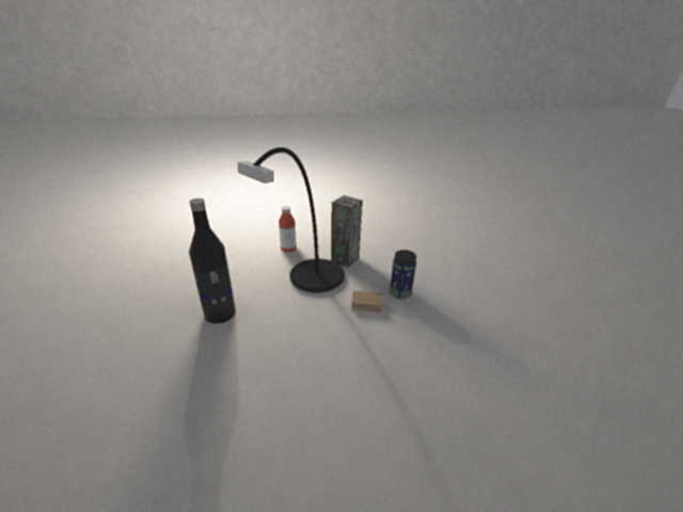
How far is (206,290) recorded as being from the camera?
0.789 meters

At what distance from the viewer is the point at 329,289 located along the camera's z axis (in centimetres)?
95.1

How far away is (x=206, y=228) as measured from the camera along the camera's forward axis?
0.738 meters

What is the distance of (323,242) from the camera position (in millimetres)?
1186

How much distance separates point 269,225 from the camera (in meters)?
1.282

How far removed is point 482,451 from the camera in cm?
59.7

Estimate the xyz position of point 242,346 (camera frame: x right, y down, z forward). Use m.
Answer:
(-0.220, 0.201, 0.785)

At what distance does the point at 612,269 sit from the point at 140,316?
1.351 meters

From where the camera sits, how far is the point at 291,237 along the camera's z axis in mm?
1104

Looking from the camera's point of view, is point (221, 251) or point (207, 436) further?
point (221, 251)

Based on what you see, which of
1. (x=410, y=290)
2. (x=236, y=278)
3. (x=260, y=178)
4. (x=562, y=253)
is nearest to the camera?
(x=260, y=178)

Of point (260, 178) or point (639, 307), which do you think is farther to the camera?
point (639, 307)

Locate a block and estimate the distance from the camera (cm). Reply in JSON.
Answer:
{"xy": [366, 301], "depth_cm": 88.9}

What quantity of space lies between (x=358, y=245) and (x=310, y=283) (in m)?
0.203

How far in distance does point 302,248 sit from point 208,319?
0.407 metres

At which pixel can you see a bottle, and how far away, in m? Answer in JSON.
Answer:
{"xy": [287, 230], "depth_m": 1.086}

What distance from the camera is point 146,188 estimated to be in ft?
5.109

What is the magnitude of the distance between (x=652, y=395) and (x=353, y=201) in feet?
2.571

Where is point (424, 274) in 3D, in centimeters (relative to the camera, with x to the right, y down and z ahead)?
(24.4, 5.5, 104.0)

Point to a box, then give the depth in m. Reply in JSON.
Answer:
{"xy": [346, 229], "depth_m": 0.998}
